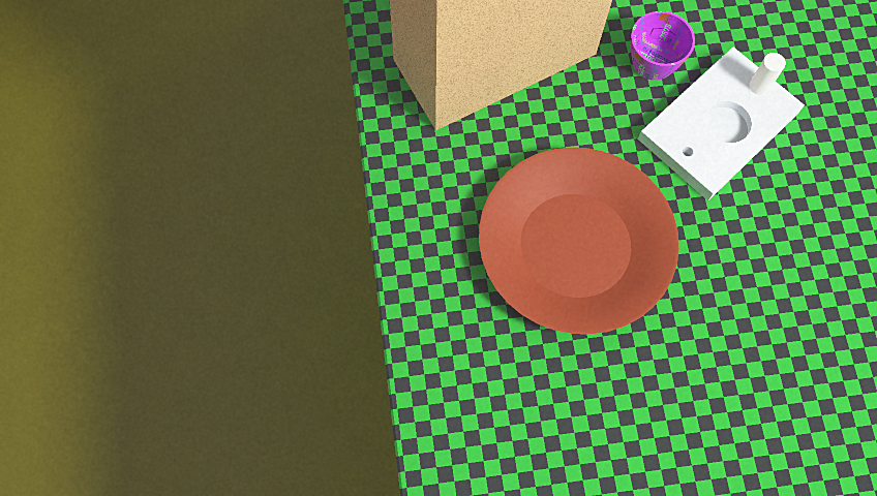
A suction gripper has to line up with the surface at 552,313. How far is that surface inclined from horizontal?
roughly 30 deg
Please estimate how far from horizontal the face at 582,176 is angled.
roughly 29 deg
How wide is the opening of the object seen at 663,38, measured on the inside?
roughly 5.3 centimeters
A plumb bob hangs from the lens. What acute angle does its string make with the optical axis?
roughly 20 deg
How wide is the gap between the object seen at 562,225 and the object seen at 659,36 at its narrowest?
roughly 9.0 centimeters
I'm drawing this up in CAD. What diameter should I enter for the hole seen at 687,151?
roughly 1.0 centimeters
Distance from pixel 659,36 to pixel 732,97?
roughly 8.9 centimeters
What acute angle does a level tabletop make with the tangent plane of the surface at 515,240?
roughly 25 deg
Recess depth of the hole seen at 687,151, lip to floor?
roughly 1.1 centimeters
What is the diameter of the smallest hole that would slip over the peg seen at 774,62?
roughly 1.8 centimeters
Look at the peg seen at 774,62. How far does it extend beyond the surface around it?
roughly 4.1 centimeters
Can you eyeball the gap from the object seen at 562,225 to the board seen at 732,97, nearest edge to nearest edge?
roughly 3.2 centimeters
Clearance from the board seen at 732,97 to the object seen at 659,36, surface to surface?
roughly 1.9 centimeters
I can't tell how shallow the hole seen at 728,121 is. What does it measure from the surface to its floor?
roughly 1.1 centimeters
